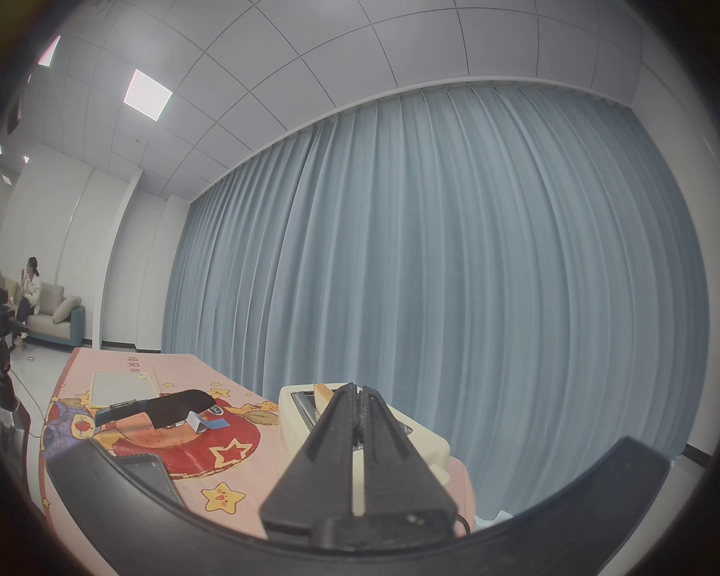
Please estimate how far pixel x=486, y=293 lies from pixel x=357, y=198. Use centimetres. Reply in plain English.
My estimate is 89.6 cm.
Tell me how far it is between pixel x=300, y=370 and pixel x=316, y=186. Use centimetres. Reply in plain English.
roughly 124.9 cm
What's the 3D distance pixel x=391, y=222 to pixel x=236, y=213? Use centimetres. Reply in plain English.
My estimate is 172.0 cm.
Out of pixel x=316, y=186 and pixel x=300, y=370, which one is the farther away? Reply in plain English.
The farther one is pixel x=316, y=186.
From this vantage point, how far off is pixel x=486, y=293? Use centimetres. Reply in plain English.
Its depth is about 76.4 cm.
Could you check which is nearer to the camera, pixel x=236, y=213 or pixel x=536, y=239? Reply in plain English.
Should be pixel x=536, y=239.
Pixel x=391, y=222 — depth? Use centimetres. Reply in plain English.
It's about 101.9 cm away.
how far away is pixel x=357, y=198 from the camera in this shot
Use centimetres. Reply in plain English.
The depth is 114.3 cm.
